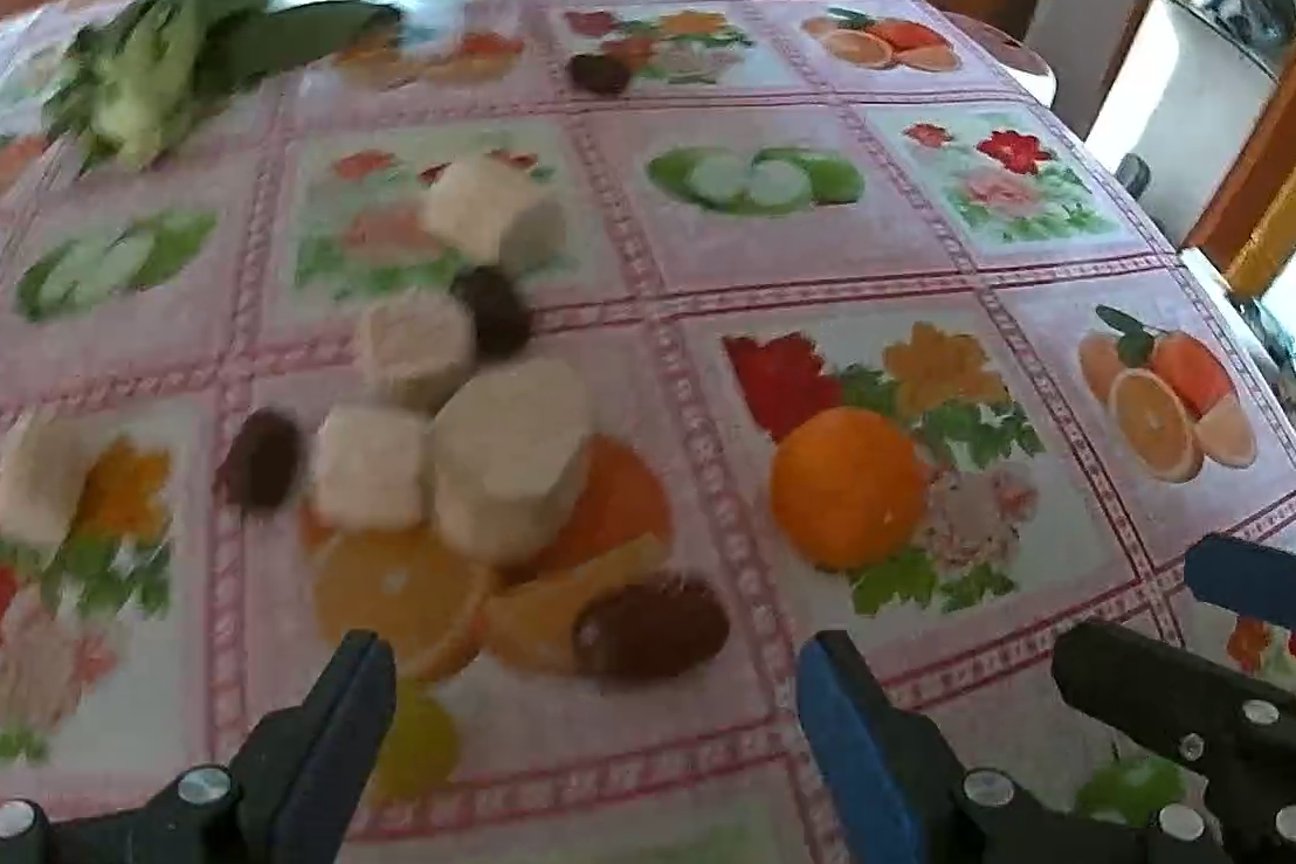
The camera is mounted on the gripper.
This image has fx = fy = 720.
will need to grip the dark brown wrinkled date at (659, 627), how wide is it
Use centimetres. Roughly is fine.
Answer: 2 centimeters
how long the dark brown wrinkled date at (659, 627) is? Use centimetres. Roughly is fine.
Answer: 3 centimeters
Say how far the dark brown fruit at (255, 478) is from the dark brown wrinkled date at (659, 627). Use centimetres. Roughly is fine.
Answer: 10 centimeters
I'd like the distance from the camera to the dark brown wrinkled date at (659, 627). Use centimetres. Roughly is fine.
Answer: 14 centimeters
